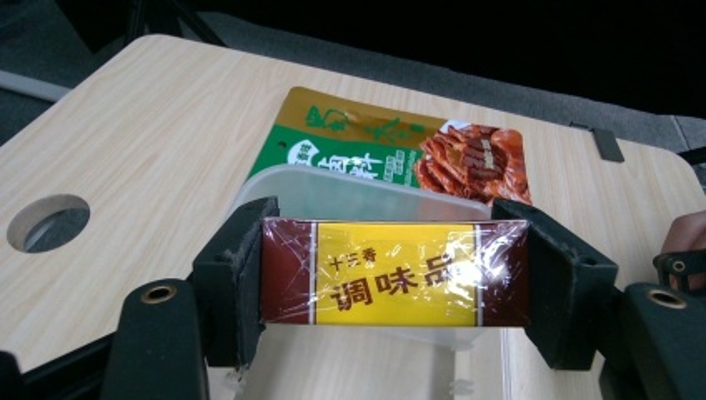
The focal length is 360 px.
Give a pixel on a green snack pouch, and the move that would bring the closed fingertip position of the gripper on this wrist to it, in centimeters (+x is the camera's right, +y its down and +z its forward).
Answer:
[350, 142], offset (-1.2, -5.9, 21.1)

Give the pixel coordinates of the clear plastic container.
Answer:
(350,195)

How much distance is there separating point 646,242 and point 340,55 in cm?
147.8

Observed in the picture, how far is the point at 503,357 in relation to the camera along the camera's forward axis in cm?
17.6

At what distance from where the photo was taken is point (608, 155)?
35.7cm

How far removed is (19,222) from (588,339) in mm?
339

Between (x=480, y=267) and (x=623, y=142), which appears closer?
(x=480, y=267)

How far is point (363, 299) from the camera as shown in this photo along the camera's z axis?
81 mm

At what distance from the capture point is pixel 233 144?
12.53 inches

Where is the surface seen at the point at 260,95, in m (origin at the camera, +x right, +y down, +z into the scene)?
(-0.093, -0.105, 0.363)

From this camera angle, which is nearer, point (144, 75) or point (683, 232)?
point (683, 232)

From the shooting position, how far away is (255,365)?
0.686ft

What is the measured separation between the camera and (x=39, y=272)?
0.23m

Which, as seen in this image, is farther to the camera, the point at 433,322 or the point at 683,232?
the point at 683,232

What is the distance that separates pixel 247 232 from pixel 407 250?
36 millimetres

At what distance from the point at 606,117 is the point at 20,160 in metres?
1.81

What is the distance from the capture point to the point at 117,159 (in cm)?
29.5

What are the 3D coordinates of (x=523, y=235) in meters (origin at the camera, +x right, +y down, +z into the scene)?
(0.039, 0.008, 0.083)

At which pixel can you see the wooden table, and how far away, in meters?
[159, 125], 0.324 meters

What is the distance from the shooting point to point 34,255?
0.24 meters
